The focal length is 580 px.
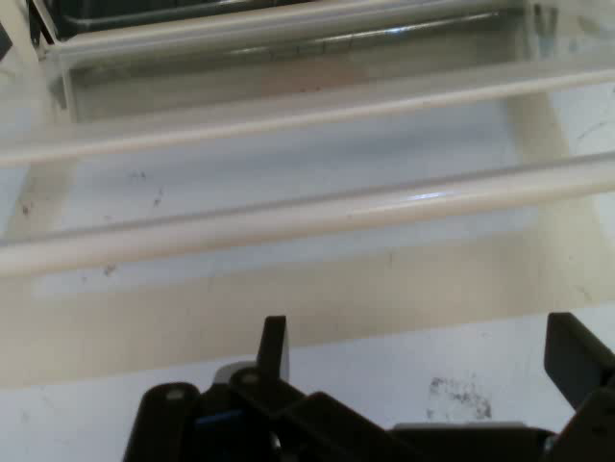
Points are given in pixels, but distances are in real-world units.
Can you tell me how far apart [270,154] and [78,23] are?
187 millimetres

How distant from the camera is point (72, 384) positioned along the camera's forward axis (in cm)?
34.3

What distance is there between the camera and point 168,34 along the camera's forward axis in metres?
0.456

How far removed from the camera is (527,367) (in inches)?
12.86

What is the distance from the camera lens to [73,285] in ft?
1.258

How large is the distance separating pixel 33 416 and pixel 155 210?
15.3cm

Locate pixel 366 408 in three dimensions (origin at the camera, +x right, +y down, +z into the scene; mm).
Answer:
(32, 98, 321)

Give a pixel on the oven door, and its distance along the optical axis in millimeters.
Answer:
(289,164), 432 millimeters

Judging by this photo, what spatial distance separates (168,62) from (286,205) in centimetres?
28.1

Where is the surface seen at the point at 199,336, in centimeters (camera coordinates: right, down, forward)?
(-6.6, 6.5, 35.4)

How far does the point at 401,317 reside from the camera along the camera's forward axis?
35.1 cm

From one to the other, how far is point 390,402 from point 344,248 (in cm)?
10.6

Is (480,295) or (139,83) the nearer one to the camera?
(480,295)

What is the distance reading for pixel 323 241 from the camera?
1.275 feet

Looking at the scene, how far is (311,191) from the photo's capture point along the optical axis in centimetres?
41.5

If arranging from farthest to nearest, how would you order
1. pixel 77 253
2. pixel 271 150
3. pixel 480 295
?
pixel 271 150 → pixel 480 295 → pixel 77 253

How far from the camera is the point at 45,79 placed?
46.3 centimetres

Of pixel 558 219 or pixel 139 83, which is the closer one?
pixel 558 219
